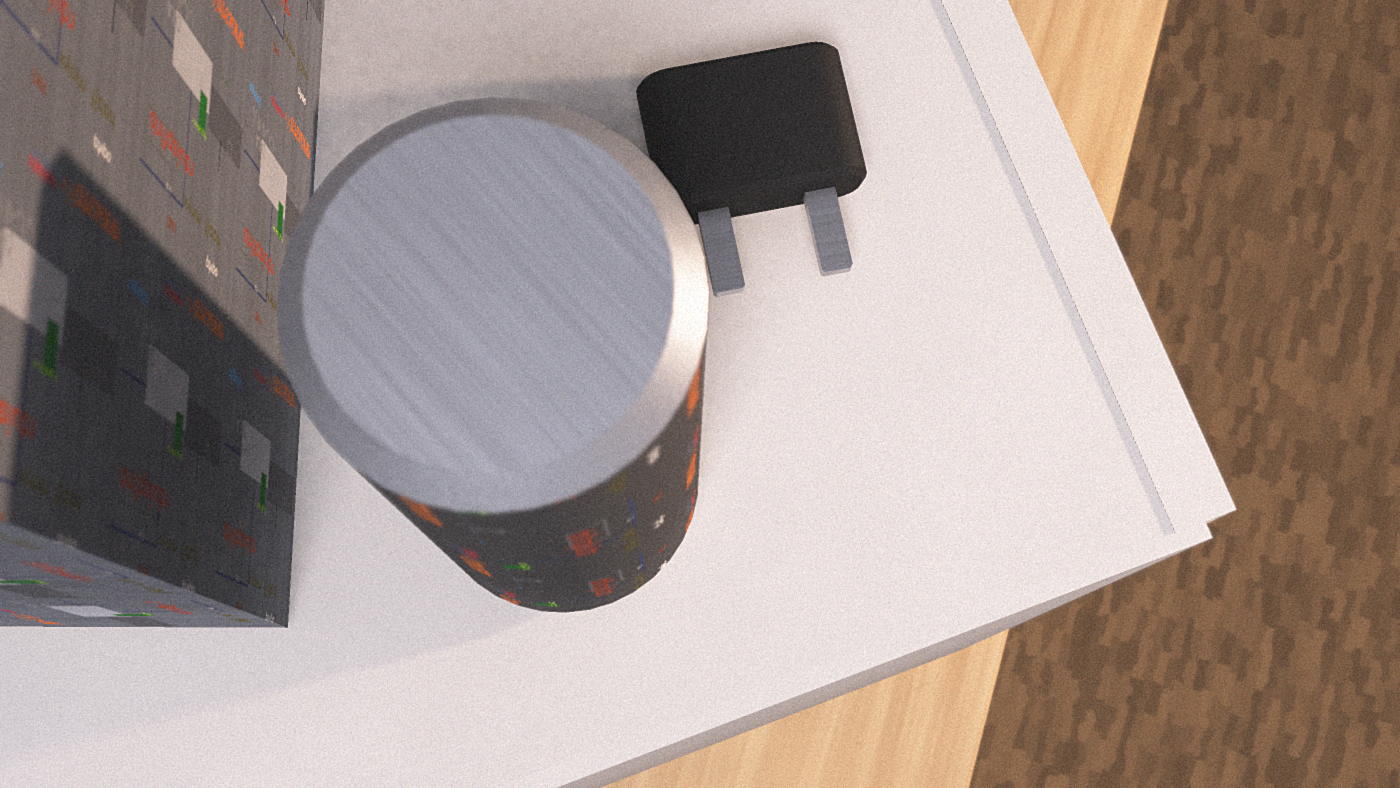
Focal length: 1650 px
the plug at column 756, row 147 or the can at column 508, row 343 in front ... can
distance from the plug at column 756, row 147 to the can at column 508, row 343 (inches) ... 5.6
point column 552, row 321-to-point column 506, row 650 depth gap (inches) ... 4.9
